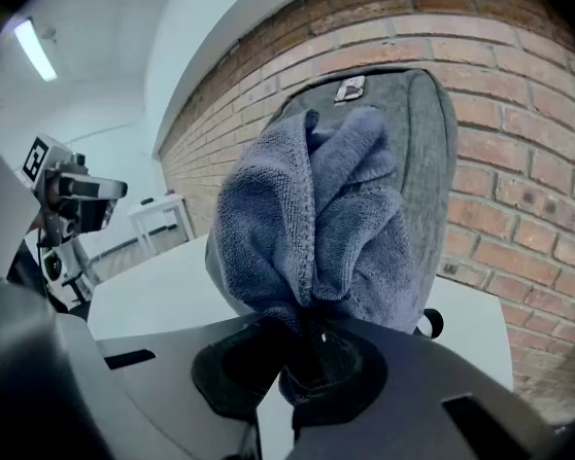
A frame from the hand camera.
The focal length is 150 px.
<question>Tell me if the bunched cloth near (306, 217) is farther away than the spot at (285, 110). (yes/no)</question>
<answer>No</answer>
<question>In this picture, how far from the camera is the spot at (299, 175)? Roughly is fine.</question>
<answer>The spot at (299, 175) has a depth from the camera of 0.09 metres.</answer>
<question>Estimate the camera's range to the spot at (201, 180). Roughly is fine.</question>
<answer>The spot at (201, 180) has a depth from the camera of 0.93 metres.</answer>
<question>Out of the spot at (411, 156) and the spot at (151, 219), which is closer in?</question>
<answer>In the depth comparison of the spot at (411, 156) and the spot at (151, 219), the closer one is the spot at (411, 156).</answer>
